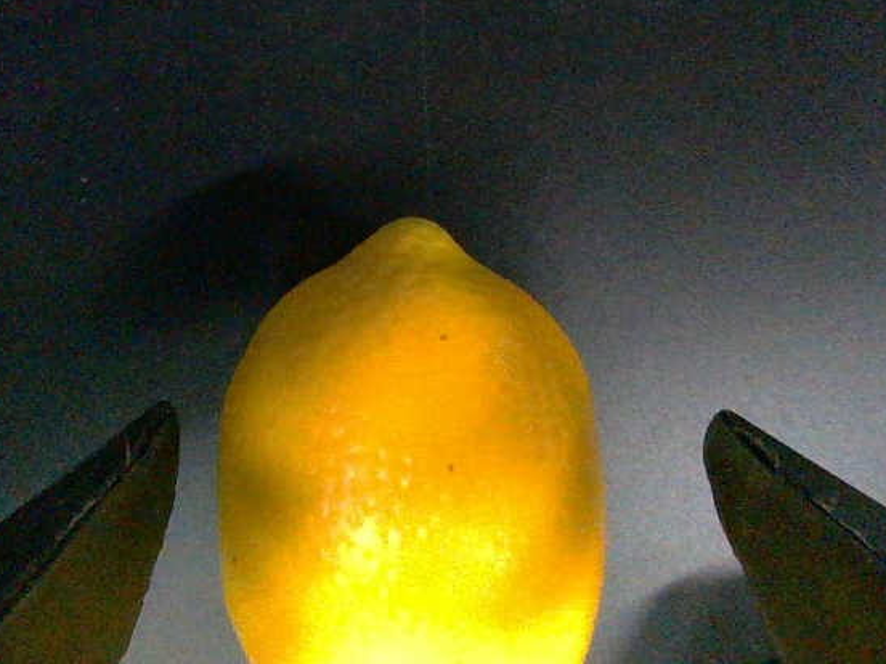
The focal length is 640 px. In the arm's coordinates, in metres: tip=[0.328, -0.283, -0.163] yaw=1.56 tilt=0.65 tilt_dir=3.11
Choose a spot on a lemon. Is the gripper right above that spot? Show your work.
Lemon: at (414, 457)
Going straight down, the gripper lands at: (439, 430)
Error right in the image ≈ -0.005 m
Error up in the image ≈ -0.002 m
Image right, in the arm's axes = (cos(yaw), sin(yaw)) = (cos(1.56), sin(1.56)) = (0.011, 1.000)
Image up, in the arm's axes = (-sin(yaw), cos(yaw)) = (-1.000, 0.011)
Move = error right × image right + error up × image up = -0.005 × (0.011, 1.000) + (-0.002) × (-1.000, 0.011) = (0.002, -0.005) m
New position = tip + move = (0.328, -0.283) + (0.002, -0.005) = (0.330, -0.288) m
Distance to move = √(0.002² + (-0.005)²) = 0.005 m
Lined up (within 0.02 m)? 0.005 < 0.02, so yes
